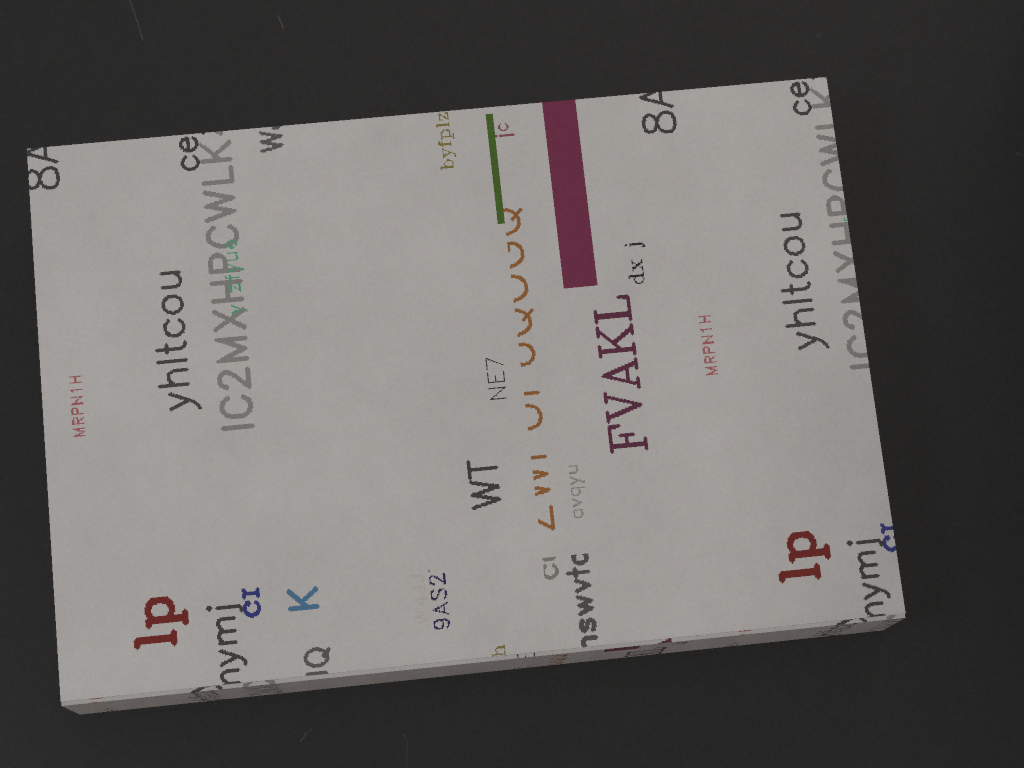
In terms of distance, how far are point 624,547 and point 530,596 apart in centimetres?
2.7

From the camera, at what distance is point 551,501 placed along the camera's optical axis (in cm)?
54.8

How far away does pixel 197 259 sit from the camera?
55.9 cm

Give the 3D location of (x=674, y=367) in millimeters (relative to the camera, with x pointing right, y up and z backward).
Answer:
(42, 4, -557)

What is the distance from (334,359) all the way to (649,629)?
0.346 feet

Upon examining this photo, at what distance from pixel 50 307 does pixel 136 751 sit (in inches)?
4.58

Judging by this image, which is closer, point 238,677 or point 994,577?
point 238,677

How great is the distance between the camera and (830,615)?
544 millimetres

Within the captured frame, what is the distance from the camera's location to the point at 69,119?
0.597 meters

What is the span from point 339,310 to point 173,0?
0.113 metres

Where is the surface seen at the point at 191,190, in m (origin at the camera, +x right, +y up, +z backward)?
(-0.083, 0.050, -0.563)

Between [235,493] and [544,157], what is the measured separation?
11.9cm

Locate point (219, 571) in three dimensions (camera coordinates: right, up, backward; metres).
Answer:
(-0.073, -0.047, -0.542)

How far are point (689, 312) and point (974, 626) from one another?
11.4cm

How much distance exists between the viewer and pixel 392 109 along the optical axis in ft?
1.972

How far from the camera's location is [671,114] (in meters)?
0.573

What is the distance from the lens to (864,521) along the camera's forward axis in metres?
0.550

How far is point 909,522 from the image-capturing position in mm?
580

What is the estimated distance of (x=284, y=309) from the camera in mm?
557
